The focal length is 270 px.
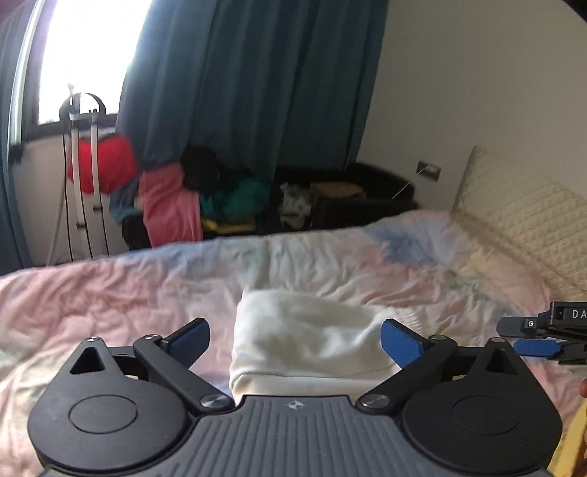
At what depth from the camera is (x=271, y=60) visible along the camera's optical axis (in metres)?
1.315

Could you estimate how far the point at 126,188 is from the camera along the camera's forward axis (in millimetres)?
1157

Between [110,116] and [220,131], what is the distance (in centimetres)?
64.9

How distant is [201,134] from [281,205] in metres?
0.626

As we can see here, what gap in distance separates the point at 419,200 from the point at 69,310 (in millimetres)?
1667

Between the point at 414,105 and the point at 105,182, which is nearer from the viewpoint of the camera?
the point at 105,182

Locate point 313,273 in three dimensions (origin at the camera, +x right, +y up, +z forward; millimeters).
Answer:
(45, -46, 677)

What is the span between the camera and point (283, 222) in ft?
4.194

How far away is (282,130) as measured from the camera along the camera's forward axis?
5.131 feet

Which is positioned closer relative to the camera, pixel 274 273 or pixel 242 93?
pixel 274 273

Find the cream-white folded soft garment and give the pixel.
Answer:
(308, 349)

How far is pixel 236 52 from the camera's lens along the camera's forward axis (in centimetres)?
119.1

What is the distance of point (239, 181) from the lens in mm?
1282

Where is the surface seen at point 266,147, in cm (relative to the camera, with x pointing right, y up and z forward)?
(-17.4, 65.7, 159.0)

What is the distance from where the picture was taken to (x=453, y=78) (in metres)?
1.101

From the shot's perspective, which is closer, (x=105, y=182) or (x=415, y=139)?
(x=105, y=182)

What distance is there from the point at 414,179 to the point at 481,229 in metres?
0.605

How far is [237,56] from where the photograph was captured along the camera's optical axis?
47.50 inches
